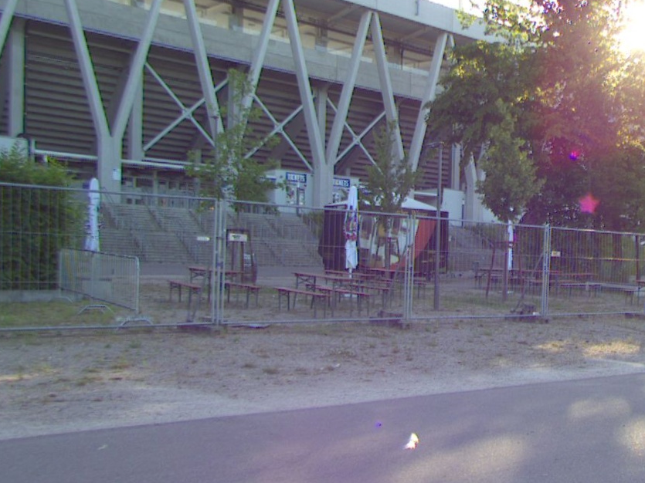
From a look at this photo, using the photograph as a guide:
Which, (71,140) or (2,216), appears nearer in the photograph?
(2,216)

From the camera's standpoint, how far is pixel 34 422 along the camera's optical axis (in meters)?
6.20

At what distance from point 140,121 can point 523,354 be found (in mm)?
65207

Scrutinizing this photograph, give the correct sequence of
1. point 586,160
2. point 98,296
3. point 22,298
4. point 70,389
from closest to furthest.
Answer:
point 70,389 → point 98,296 → point 22,298 → point 586,160

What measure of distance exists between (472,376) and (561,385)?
42.0 inches

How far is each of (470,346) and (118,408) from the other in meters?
5.85

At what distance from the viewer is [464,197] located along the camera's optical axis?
7041 cm

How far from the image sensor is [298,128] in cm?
7505

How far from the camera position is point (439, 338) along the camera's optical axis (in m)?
12.0

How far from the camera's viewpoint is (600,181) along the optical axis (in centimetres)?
3161

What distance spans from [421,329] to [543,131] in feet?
80.5

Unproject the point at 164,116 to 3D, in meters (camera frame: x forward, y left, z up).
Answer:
(72.08, 13.39, 10.50)

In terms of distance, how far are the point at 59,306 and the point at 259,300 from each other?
4696 millimetres

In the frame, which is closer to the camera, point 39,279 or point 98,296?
point 98,296

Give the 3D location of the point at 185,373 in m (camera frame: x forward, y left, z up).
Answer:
(8.36, 1.38, -1.33)

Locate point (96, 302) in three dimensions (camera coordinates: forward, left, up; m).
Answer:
(14.43, 3.84, -1.06)

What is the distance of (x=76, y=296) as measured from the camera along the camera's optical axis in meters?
16.7

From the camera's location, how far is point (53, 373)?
8.15 m

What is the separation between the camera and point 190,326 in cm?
1217

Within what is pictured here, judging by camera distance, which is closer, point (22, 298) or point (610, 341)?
point (610, 341)

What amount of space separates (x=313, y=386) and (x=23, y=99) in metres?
64.2

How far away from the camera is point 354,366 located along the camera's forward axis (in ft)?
29.4

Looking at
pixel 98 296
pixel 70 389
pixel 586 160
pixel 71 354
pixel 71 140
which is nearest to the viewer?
pixel 70 389
